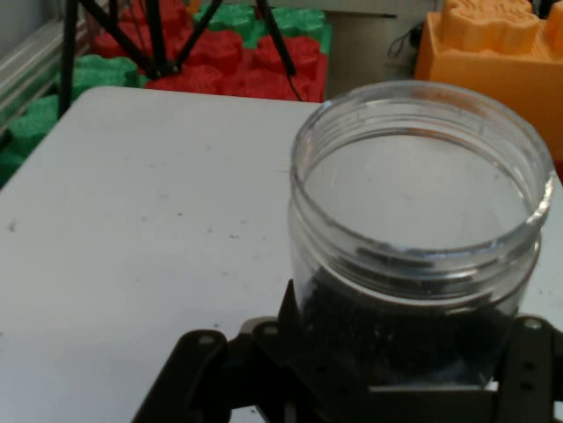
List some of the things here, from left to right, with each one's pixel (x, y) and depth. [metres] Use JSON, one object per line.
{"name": "green toy block", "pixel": [10, 162], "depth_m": 0.766}
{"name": "green toy block", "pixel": [26, 131], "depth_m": 0.763}
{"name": "green toy block", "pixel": [49, 103], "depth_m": 0.815}
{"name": "green toy block", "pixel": [84, 78], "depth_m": 0.879}
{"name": "red toy block", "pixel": [104, 44], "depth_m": 0.990}
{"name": "green toy block", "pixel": [125, 65], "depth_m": 0.925}
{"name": "black tripod", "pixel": [158, 65], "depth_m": 0.870}
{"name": "red toy block", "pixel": [208, 79], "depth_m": 0.885}
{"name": "red toy block", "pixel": [223, 49], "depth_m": 0.973}
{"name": "green toy block", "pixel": [241, 19], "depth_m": 1.079}
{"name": "red toy block", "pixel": [260, 83], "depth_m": 0.877}
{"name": "green toy block", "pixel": [260, 31], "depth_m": 1.111}
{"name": "green toy block", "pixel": [291, 22], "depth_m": 1.074}
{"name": "red toy block", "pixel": [304, 52], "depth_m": 0.973}
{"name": "orange toy block", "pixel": [498, 49], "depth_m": 0.723}

